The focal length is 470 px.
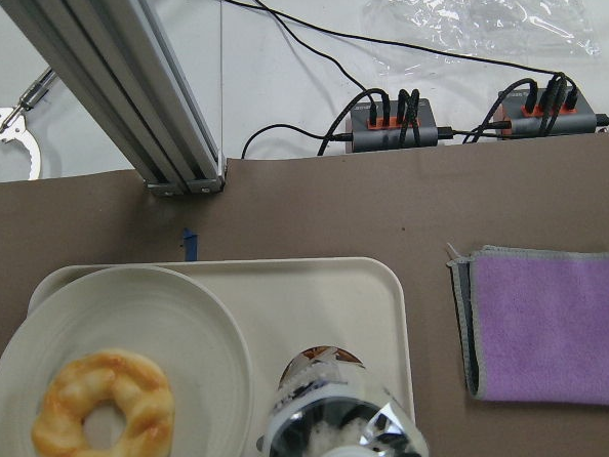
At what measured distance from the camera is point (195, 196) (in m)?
0.430

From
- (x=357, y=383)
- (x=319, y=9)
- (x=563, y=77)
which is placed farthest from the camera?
(x=319, y=9)

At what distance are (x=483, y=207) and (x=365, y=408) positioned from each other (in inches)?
11.24

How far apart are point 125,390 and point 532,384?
11.60 inches

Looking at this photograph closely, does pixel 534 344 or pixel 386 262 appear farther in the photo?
pixel 386 262

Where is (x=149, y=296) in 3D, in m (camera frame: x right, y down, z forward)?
(-0.126, 0.056, 0.388)

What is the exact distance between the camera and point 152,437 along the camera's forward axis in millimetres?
333

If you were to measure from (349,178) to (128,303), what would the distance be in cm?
21.7

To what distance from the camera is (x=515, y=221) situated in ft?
1.336

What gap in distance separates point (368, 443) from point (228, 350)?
0.728ft

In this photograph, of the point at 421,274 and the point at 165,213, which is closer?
the point at 421,274

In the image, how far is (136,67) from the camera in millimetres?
272

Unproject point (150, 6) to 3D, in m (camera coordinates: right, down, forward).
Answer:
(-0.083, -0.119, 0.254)

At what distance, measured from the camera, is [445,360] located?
37.2 centimetres

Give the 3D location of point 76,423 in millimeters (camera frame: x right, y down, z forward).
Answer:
(-166, 143, 347)

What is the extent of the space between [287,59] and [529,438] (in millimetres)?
490

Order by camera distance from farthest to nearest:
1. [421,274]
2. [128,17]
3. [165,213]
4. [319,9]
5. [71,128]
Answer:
[319,9] > [71,128] > [165,213] > [421,274] > [128,17]

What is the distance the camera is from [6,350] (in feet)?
1.187

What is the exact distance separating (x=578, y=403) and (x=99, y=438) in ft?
1.178

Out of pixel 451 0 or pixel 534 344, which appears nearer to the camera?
pixel 534 344

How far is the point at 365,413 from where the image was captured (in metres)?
0.174

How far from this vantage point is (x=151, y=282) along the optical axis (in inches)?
15.09

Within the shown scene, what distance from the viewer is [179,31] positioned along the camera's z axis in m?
0.634
